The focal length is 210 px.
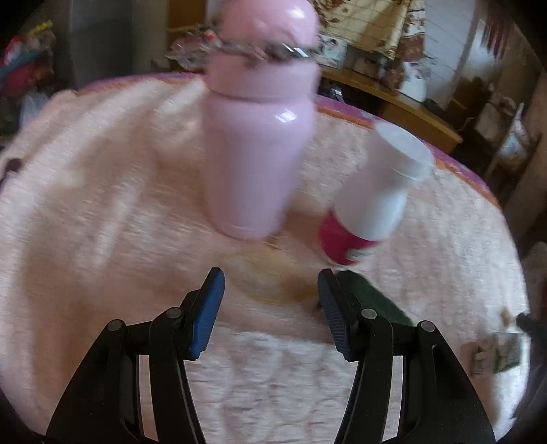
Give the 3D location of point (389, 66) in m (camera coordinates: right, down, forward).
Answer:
(0.656, -0.868, 0.776)

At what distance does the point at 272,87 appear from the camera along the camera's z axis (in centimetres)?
7.5

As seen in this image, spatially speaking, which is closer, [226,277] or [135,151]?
[226,277]

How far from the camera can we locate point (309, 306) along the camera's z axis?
0.14 metres

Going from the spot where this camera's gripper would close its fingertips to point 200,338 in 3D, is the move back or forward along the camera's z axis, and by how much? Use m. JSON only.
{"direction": "back", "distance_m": 0.060}

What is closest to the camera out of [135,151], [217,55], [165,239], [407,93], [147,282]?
[217,55]

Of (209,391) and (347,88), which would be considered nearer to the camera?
(209,391)

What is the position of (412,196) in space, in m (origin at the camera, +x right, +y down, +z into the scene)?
(0.190, -0.035, 0.234)

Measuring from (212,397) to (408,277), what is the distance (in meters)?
0.19

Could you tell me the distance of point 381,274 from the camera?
16.0 cm

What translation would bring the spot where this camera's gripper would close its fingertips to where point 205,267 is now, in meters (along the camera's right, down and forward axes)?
(-0.046, -0.003, 0.012)

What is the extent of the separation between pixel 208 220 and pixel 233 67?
120mm

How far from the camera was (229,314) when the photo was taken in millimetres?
126

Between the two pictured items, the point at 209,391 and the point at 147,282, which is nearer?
the point at 209,391

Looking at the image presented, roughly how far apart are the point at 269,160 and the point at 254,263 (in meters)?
0.08

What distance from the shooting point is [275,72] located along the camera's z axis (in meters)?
0.07

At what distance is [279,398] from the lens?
9.8cm

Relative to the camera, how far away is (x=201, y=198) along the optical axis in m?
0.18

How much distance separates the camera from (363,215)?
0.12 m

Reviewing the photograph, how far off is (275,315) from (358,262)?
0.07m

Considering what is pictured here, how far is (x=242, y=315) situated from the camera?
0.13 meters

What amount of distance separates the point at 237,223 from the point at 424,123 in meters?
1.27

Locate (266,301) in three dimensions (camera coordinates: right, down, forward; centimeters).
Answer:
(-0.3, 5.2, 13.5)

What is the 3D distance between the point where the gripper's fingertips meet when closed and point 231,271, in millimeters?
30

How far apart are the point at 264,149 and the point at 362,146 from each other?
250 millimetres

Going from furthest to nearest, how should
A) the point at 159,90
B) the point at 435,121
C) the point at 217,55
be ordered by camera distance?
1. the point at 435,121
2. the point at 159,90
3. the point at 217,55

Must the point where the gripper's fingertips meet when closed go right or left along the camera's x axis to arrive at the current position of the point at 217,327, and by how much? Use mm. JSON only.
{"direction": "left", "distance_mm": 34}
